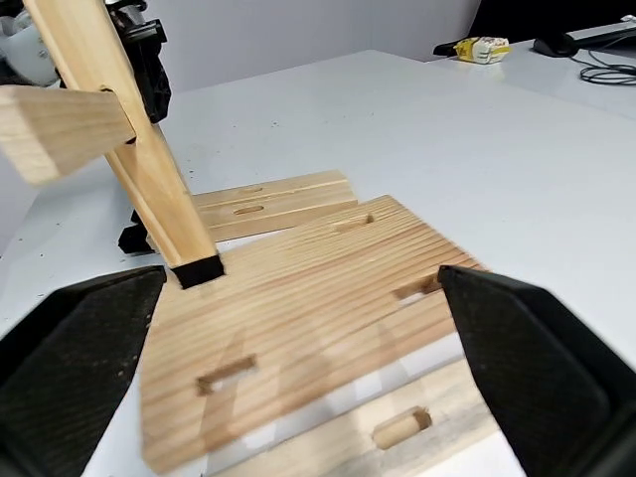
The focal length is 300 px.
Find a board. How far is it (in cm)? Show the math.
Position in the image: (319, 303)
Opposite edges: (141, 390), (447, 239)
Size in the image = sqrt((447 - 141)**2 + (390 - 239)**2) = 341 px
True size ~ 22.7 cm
Depth = focal length * true size / size in the image = 300 * 22.7 / 341 = 20.0 cm
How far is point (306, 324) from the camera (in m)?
0.192
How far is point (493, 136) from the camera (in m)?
0.392
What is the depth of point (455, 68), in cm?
63.9
